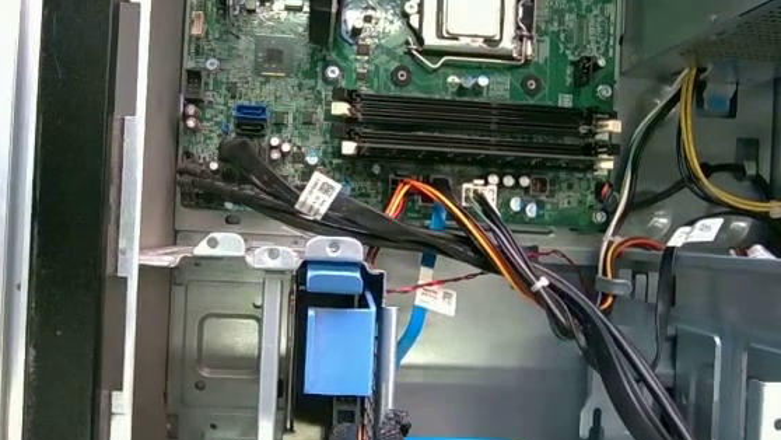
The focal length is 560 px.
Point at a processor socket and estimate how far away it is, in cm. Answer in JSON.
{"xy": [465, 14], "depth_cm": 30.7}
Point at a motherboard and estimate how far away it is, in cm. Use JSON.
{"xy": [384, 34], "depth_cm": 30.9}
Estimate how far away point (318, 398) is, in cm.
17.0
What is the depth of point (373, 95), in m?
0.300
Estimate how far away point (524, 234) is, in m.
0.322
